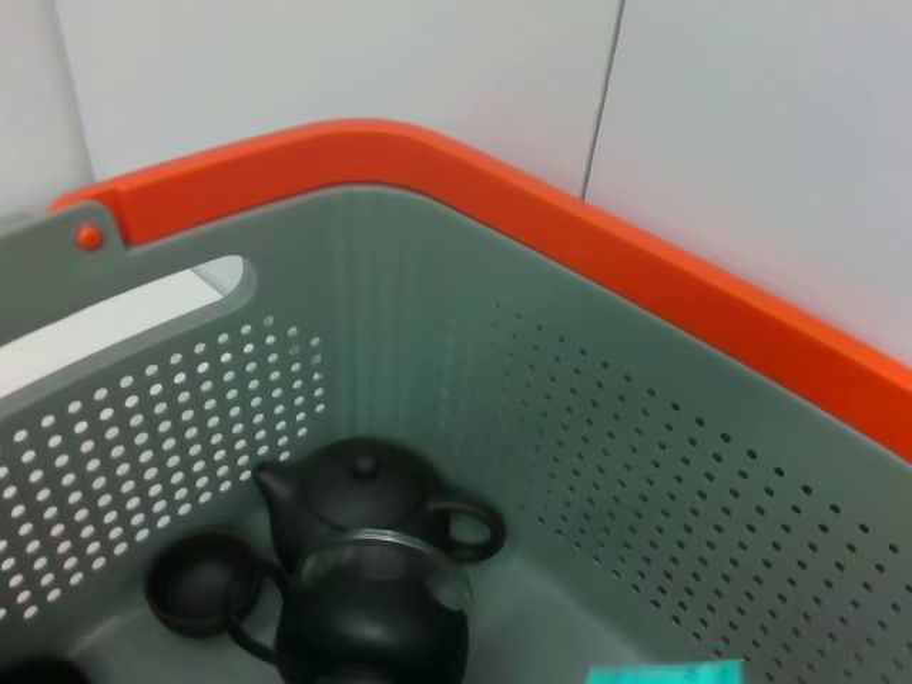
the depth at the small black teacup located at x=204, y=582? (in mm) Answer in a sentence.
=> From where the picture was taken, the small black teacup located at x=204, y=582 is about 387 mm away.
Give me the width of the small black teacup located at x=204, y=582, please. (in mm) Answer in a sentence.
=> The span of the small black teacup located at x=204, y=582 from edge to edge is 49 mm.
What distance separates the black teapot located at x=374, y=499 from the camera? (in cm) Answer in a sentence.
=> Along the camera's viewing axis, the black teapot located at x=374, y=499 is 37.9 cm out.
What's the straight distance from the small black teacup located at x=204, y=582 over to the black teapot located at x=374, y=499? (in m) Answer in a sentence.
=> Measured point to point, the small black teacup located at x=204, y=582 and the black teapot located at x=374, y=499 are 0.085 m apart.
